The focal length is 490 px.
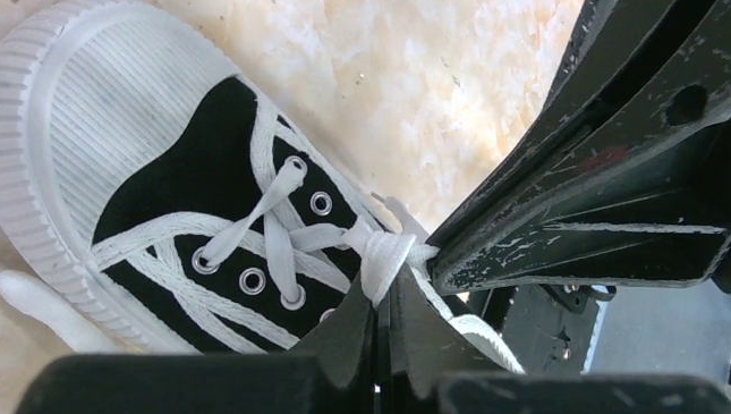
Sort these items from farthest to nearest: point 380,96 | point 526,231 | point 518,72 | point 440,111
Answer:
1. point 518,72
2. point 440,111
3. point 380,96
4. point 526,231

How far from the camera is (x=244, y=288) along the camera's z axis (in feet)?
0.518

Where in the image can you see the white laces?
[388, 254]

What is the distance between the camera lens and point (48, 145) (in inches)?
5.34

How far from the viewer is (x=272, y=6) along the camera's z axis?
0.742 feet

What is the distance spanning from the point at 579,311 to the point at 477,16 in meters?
0.238

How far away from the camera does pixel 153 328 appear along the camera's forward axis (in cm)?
15.6

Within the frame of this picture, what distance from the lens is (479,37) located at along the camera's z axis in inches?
12.79

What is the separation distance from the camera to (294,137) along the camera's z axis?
0.571 feet

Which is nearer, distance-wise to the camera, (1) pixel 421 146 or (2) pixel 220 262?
(2) pixel 220 262

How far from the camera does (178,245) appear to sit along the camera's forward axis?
153 millimetres

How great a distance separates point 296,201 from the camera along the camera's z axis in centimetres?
16.9

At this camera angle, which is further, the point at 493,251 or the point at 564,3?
the point at 564,3

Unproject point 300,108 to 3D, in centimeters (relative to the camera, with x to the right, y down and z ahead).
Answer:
(-3.0, -4.7, 23.4)

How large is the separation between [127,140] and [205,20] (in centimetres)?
8.3

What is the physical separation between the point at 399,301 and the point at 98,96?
4.05 inches

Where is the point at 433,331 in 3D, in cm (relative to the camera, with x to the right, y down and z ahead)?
(1.3, 2.4, 9.2)

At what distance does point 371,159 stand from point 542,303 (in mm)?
186
